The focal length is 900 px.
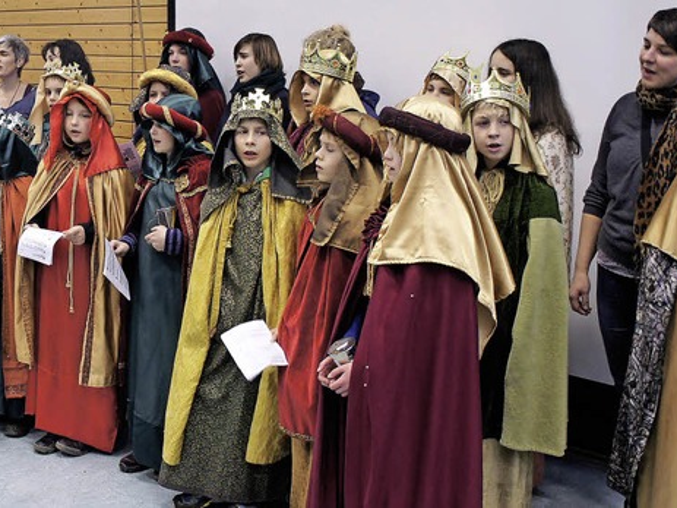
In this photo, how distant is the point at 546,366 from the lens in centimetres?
301

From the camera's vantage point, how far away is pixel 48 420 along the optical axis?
13.7ft

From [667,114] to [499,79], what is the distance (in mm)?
656

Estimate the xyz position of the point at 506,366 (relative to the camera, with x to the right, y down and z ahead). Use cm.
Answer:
(56, 37, 302)

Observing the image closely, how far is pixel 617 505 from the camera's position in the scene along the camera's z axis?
3.76 m

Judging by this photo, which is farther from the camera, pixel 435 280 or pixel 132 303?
pixel 132 303

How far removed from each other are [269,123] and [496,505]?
1582 mm

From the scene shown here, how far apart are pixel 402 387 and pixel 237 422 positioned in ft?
4.17

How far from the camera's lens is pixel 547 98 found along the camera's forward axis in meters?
3.69

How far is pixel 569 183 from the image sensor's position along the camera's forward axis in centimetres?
361

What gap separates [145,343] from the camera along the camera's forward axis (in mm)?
3760

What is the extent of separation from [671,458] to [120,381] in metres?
2.32

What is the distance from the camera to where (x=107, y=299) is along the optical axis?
3.94 m

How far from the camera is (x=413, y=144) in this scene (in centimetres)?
235

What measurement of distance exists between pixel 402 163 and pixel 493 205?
78cm

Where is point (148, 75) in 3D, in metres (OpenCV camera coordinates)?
(-0.89, -0.83, 4.16)

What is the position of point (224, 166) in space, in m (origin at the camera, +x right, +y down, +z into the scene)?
(-0.43, -0.33, 3.40)

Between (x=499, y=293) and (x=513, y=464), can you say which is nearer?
(x=499, y=293)

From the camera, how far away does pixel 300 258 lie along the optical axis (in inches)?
125

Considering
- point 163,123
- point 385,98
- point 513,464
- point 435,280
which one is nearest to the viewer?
point 435,280

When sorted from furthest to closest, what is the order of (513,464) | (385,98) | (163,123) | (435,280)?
(385,98) > (163,123) > (513,464) > (435,280)

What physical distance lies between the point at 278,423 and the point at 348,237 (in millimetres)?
815

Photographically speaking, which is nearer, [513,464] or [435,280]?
[435,280]
